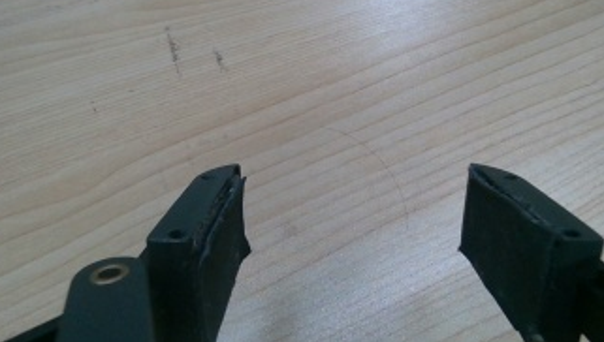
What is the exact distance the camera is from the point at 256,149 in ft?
0.568

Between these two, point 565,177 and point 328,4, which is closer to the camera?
point 565,177

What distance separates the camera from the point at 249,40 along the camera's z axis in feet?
0.692

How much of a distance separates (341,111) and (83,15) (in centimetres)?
16.4

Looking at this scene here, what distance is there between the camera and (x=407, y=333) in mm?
129

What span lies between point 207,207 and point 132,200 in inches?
3.79

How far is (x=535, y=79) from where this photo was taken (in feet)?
0.593

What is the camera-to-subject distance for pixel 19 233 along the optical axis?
161 mm

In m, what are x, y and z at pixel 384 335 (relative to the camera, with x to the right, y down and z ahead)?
(0.026, 0.052, 0.129)

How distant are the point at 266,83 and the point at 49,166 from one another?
0.332ft

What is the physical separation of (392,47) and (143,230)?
5.52 inches

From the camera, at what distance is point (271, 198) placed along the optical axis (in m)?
0.160

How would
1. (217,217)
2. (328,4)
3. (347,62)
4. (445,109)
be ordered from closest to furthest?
(217,217) < (445,109) < (347,62) < (328,4)

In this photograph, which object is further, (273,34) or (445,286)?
(273,34)

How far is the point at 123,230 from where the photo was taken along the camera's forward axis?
15.8cm

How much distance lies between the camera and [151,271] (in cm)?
7.2

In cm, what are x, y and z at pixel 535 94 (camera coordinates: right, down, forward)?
(10.3, -3.4, 17.6)

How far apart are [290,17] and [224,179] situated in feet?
0.492

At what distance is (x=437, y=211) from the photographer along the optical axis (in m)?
0.150

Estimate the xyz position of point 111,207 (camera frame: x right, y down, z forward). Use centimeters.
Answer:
(-7.5, 1.5, 16.4)

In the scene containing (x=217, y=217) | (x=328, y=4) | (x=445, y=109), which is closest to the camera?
(x=217, y=217)

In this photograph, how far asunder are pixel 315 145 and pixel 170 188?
0.061m

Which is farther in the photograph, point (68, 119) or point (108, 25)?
point (108, 25)
